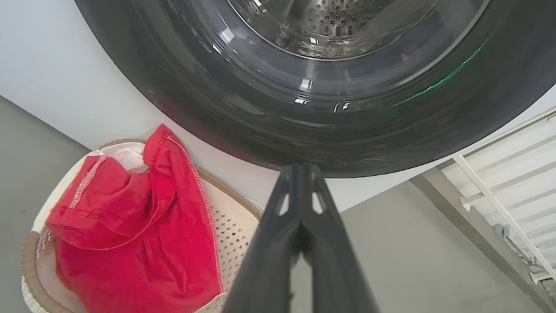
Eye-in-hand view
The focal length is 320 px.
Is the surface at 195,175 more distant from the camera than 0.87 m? nope
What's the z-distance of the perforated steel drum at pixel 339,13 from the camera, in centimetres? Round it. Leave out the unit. 35
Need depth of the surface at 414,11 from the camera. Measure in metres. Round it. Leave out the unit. 0.31
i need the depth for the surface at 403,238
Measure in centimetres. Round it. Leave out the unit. 115
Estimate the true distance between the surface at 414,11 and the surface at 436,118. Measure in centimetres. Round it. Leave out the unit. 12
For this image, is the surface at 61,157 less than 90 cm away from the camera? yep
